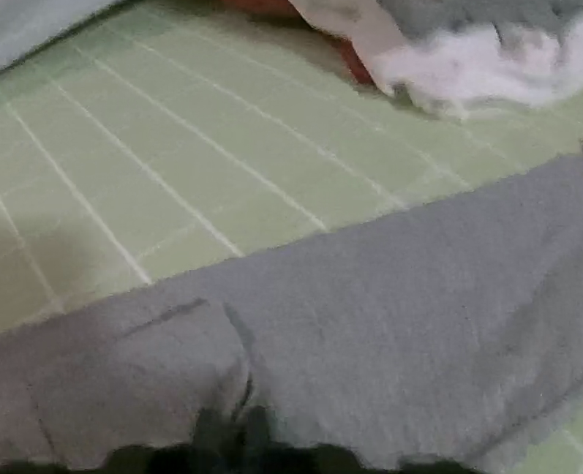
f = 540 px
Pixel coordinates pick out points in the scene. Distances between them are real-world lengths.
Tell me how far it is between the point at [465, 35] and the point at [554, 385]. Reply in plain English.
The distance separating the point at [465, 35] and the point at [554, 385] is roughly 0.205 m.
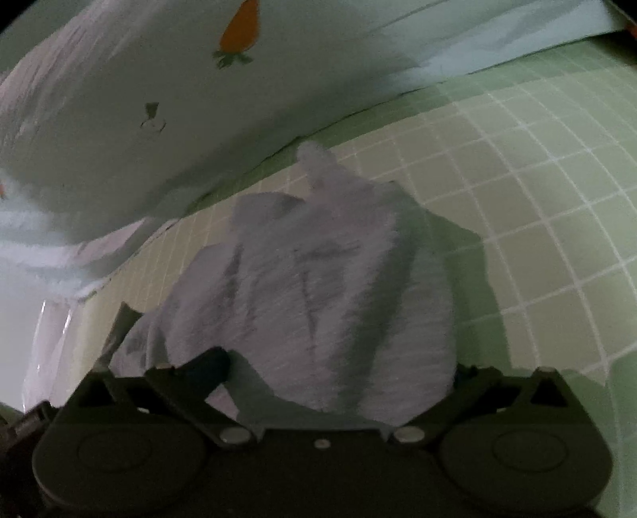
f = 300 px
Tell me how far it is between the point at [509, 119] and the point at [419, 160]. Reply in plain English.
The distance separating the point at [509, 119] and the point at [419, 160] is roughly 0.099 m.
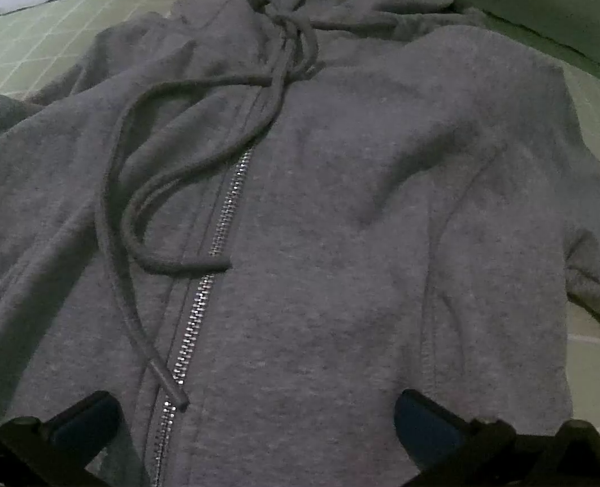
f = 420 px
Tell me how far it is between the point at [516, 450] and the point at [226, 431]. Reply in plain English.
The distance separating the point at [516, 450] and the point at [226, 431] is roughly 0.082 m.
